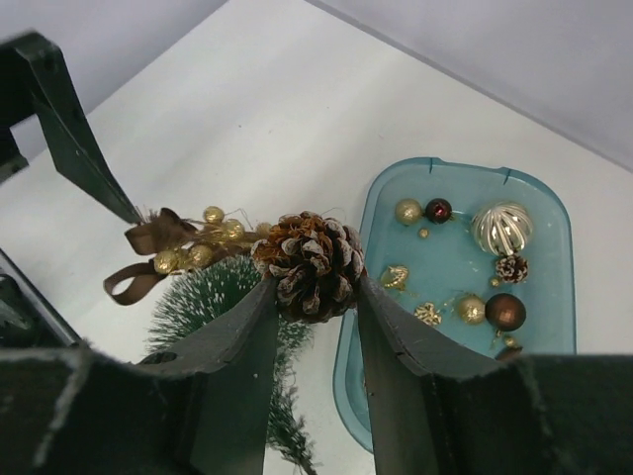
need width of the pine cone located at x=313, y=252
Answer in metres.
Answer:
0.035 metres.
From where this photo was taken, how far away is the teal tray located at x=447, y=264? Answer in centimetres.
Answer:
54.2 centimetres.
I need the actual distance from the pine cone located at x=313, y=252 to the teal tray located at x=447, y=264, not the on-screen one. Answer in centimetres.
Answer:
44.1 centimetres.
